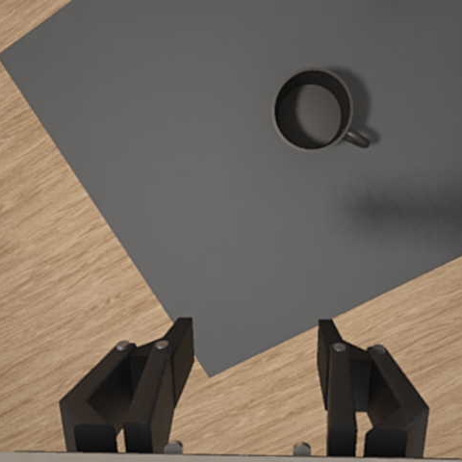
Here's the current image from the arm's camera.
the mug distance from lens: 0.493m
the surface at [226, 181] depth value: 0.525m
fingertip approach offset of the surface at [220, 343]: 0.368m
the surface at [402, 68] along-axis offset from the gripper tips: 0.367m
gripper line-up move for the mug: 0.059m to the right; 0.128m up
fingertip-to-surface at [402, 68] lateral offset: 0.174m to the right
